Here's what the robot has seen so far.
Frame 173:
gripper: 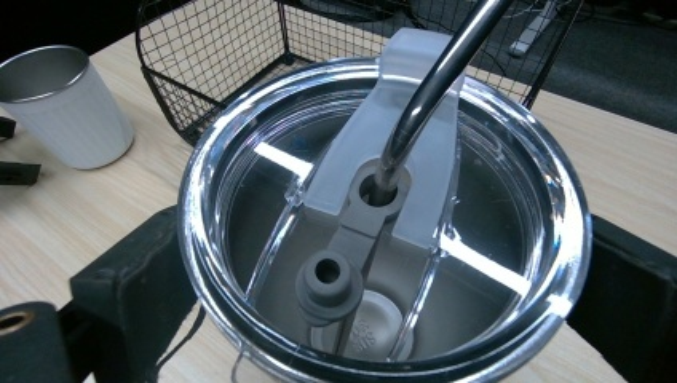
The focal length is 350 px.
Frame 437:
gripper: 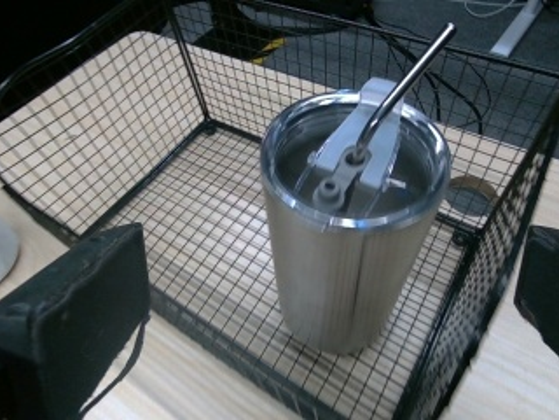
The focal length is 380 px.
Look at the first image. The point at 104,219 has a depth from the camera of 345 millimetres.
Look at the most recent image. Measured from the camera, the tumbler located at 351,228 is 152 millimetres away.
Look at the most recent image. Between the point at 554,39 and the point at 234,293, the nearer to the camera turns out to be the point at 234,293.
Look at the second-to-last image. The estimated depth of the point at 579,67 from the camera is 1495 millimetres.
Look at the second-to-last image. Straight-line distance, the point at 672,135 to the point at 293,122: 510 millimetres.
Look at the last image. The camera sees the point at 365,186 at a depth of 159 millimetres.
